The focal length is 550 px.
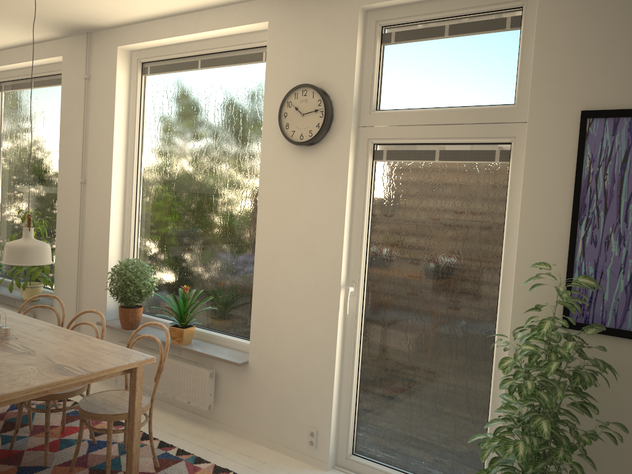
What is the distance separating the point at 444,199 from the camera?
299cm

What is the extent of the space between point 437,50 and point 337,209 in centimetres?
105

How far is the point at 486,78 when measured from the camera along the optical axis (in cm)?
286

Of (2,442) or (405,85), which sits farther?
(2,442)

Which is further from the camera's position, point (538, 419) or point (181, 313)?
point (181, 313)

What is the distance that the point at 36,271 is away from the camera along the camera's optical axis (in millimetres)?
4820

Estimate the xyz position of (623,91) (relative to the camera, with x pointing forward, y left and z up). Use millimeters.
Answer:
(2407, -1353, 621)

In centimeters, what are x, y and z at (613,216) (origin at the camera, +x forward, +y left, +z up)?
(242, -131, 7)

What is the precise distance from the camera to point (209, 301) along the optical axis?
4.08 meters

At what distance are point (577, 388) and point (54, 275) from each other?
4653 mm

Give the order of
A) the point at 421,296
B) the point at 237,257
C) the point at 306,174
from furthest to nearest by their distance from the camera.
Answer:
1. the point at 237,257
2. the point at 306,174
3. the point at 421,296

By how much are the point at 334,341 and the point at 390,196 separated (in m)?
0.92

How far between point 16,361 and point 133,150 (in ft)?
7.52

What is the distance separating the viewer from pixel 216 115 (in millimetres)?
4023

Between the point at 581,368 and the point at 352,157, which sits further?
the point at 352,157

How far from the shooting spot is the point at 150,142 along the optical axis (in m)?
4.44

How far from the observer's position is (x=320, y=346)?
3.32m

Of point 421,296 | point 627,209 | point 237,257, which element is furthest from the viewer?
point 237,257

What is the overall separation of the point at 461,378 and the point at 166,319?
7.92 feet

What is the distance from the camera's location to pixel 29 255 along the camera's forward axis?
2608 mm

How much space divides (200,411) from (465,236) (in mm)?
2276

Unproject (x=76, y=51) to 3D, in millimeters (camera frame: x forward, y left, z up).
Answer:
(4692, 2050, 1556)

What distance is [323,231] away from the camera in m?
3.30
